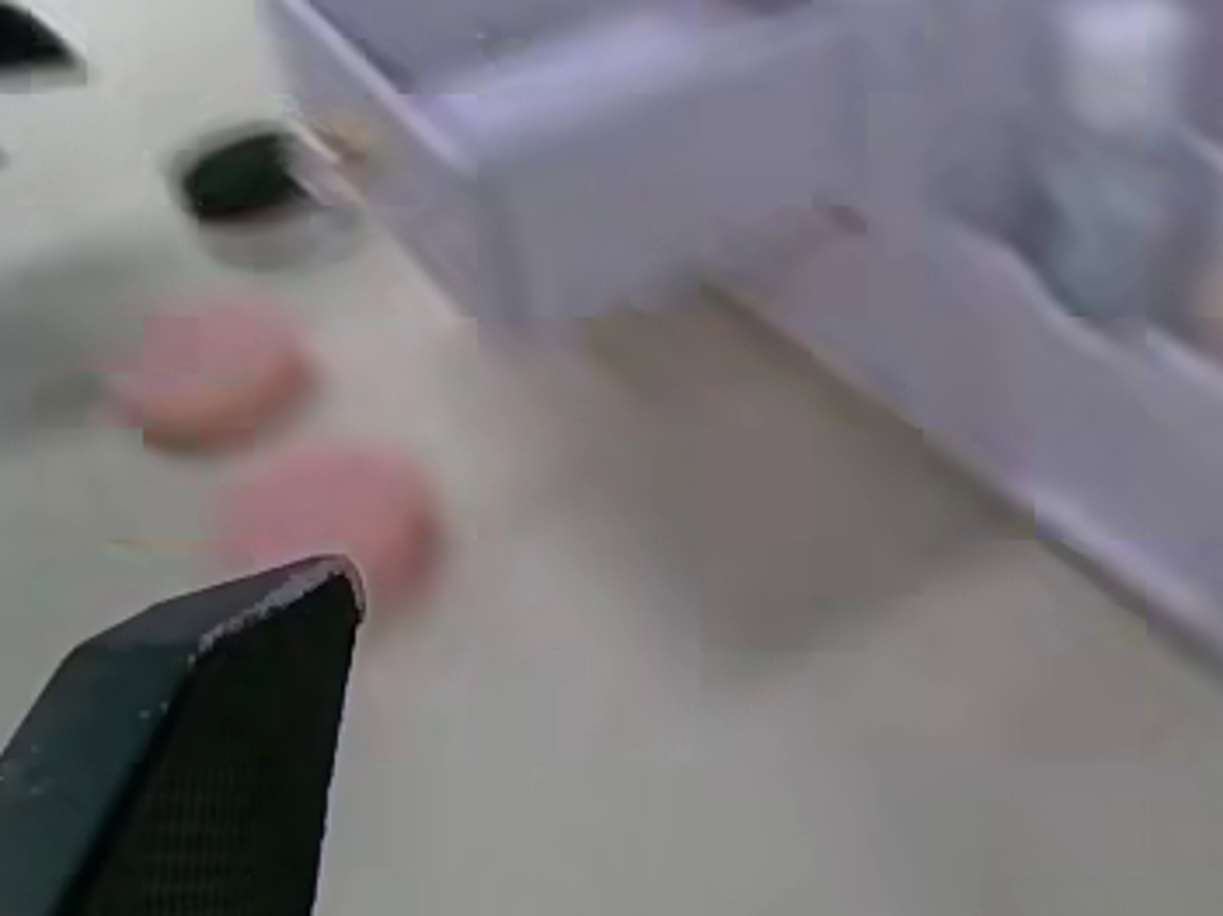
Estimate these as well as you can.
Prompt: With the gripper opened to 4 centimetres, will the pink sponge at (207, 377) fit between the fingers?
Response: no

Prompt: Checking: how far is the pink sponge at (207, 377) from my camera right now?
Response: Close to 40.4 centimetres.

